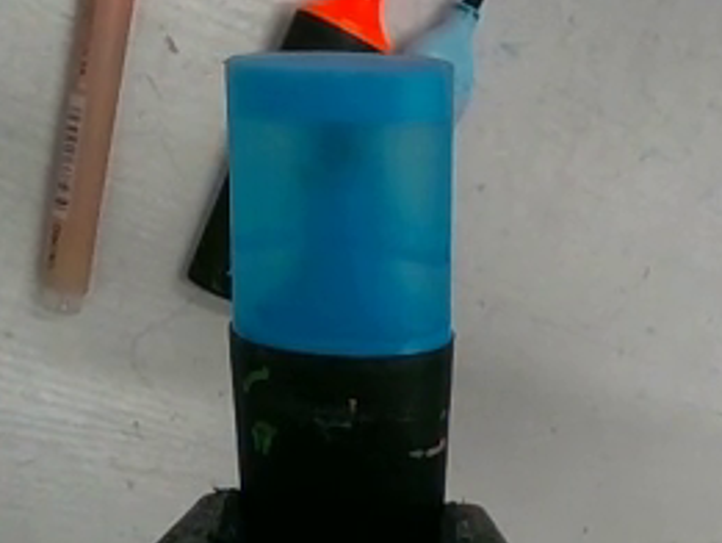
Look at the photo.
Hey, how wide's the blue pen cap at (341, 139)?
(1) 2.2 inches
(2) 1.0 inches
(2) 1.0 inches
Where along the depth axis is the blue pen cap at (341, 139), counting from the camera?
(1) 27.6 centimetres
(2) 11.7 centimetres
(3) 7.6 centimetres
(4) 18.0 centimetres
(2) 11.7 centimetres
